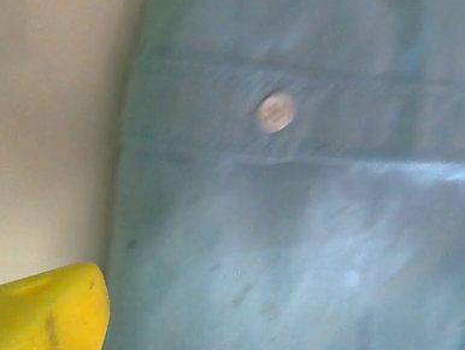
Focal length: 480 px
**Question:** Getting the light blue cloth button-up shirt seen at (362, 3) to the white button means moving it which way on screen, right or left? Format: JSON
**Answer:** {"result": "left"}

**Question:** As seen in the frame, should the white button be carried up or down to reach the light blue cloth button-up shirt seen at (362, 3)? Format: JSON
**Answer:** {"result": "up"}

**Question:** Quick one: the white button narrower than 2.8 cm? Format: JSON
**Answer:** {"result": true}

